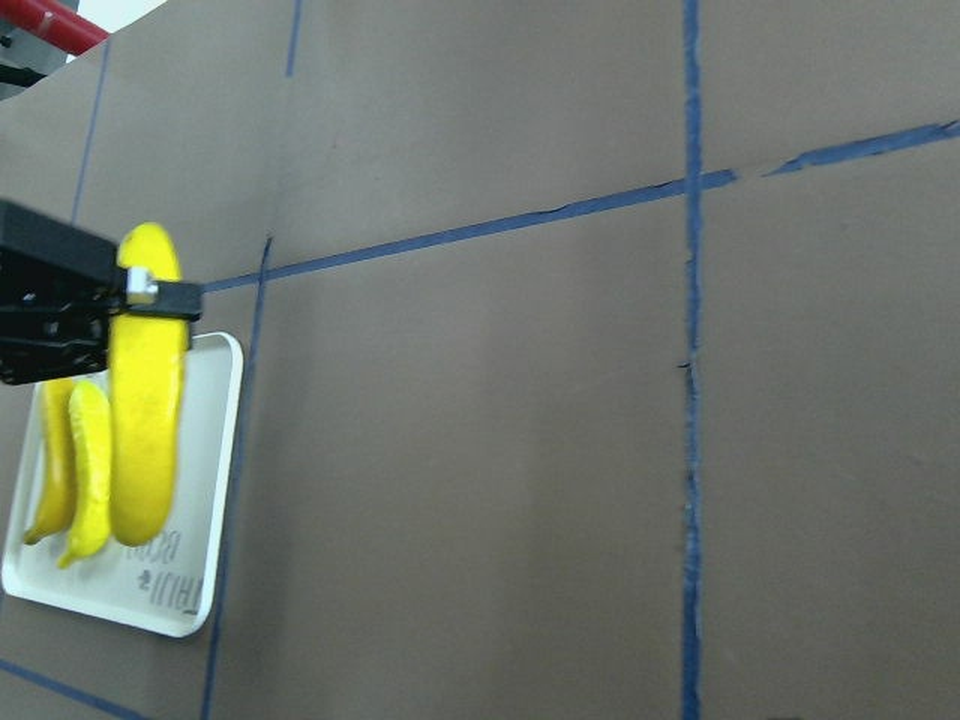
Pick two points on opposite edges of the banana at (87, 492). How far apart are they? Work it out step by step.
Physical size: about 17.7 cm
Edges: (83, 557), (95, 385)
Size in pixels = sqrt((95 - 83)^2 + (557 - 385)^2) = 172 px
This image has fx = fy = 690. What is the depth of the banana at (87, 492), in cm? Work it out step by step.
Depth = focal length * physical size / size in pixels = 690 * 17.7 / 172 = 71.0 cm
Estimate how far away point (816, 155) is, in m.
0.381
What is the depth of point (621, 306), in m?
0.429
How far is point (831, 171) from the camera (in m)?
0.375
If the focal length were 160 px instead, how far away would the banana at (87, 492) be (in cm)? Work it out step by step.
Depth = focal length * physical size / size in pixels = 160 * 17.7 / 172 = 16.5 cm
